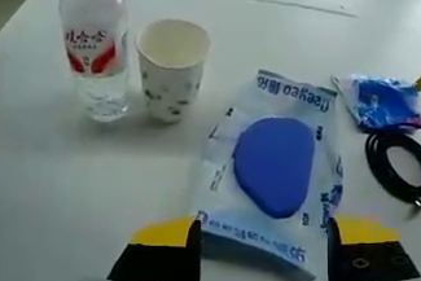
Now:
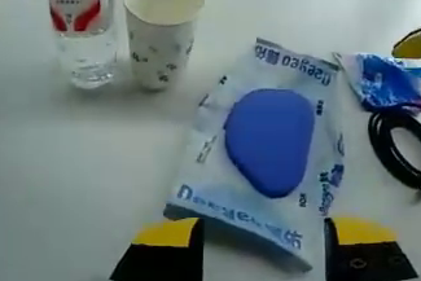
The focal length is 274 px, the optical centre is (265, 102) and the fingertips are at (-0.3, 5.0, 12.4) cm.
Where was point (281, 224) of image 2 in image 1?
[287, 241]
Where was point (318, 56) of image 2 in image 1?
[316, 83]
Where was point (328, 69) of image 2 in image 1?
[326, 95]
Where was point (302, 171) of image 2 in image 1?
[305, 192]
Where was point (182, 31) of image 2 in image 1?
[192, 72]
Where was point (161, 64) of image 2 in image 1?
[173, 100]
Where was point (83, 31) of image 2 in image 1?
[100, 73]
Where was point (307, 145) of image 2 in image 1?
[309, 168]
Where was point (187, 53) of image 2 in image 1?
[196, 89]
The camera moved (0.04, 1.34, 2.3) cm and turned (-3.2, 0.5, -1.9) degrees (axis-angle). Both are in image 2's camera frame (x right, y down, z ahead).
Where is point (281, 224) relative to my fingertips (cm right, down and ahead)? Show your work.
Match in image 1: (287, 241)
Lens distortion: too large to triangulate
Depth ≈ 17.4 cm
Right of the camera ≈ 1.1 cm
Down from the camera ≈ 8.4 cm
From the fingertips = (right, down, depth) − fingertips = (1.1, 8.4, 17.4) − (-0.3, 5.0, 12.4) = (1.4, 3.4, 5.0) cm
Between the fingers? no
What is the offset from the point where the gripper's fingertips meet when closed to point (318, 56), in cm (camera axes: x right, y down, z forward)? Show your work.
Match in image 1: (316, 83)
Lens distortion: small
Without the rotation = (316, 83) rotated by (3.2, -0.5, 1.9) degrees = (315, 69)
Parallax in y = 69 − 56 = 13 px
Pixels from centre = 69 − 102 = -33 px
Depth = (focal length × move down − pixels from centre × move ahead) / parallax = (274 × 1.34 − (-33) × 2.3) / 13 = (367.16 − (-75.9)) / 13 = 443.06 / 13 = 34.1 cm
Right of the camera = (x − centre x) × depth / focal length = (318 − 265) × 34.1 / 274 = 6.6 cm
Down from the camera = (y − centre y) × depth / focal length = (56 − 102) × 34.1 / 274 = -5.7 cm
From the fingertips = (right, down, depth) − fingertips = (6.6, -5.7, 34.1) − (-0.3, 5.0, 12.4) = (6.9, -10.7, 21.7) cm
Between the fingers? no
